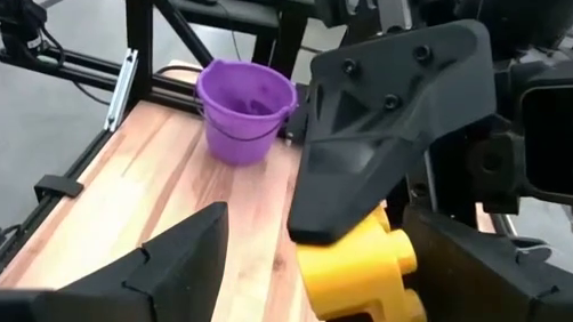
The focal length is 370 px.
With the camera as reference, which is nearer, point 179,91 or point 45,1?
point 179,91

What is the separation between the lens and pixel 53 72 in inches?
29.04

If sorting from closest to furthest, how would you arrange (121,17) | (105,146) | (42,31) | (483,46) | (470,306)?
(470,306) < (483,46) < (105,146) < (42,31) < (121,17)

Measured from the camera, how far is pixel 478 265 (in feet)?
0.23

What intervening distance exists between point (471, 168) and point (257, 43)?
0.98 m

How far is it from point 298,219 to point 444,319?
40 mm

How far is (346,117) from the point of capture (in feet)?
0.39

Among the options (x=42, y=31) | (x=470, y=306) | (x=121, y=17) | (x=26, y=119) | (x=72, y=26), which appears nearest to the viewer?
(x=470, y=306)

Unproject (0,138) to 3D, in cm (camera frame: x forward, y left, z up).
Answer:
(165.1, 129.0, 10.1)

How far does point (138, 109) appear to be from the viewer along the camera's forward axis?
719mm

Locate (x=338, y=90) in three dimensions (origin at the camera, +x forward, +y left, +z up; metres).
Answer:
(0.130, -0.018, 0.024)

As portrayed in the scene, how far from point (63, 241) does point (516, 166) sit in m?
0.53

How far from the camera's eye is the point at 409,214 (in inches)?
4.00

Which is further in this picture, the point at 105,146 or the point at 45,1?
the point at 45,1

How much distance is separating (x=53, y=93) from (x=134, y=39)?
1628 millimetres

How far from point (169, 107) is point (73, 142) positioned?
49.56 inches

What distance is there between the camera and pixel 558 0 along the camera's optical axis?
167 mm

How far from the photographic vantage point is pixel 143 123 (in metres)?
0.69

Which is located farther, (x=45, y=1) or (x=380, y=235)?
(x=45, y=1)

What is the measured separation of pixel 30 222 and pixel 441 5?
0.56 meters

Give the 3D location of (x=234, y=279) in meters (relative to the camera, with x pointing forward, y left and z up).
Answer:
(0.508, 0.071, -0.161)

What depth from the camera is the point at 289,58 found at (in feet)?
3.55

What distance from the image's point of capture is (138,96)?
729mm
